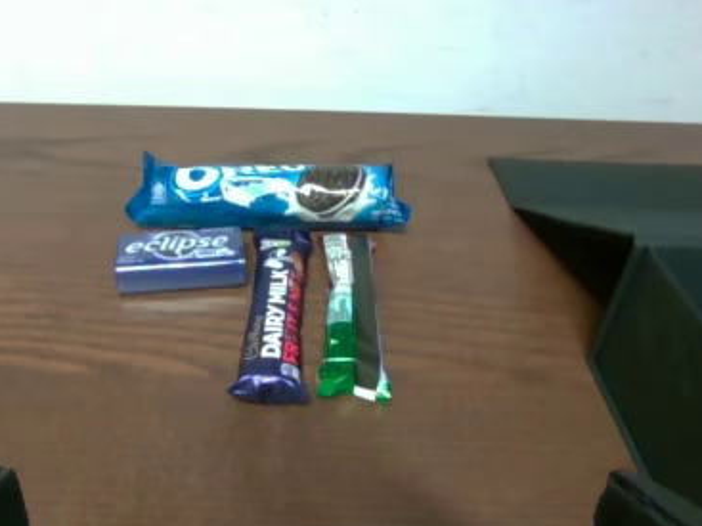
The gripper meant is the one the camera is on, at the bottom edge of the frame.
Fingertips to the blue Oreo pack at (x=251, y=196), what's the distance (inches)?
Looks like 13.0in.
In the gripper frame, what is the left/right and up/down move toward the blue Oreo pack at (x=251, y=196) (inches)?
Move 1.4in left and 2.3in down.
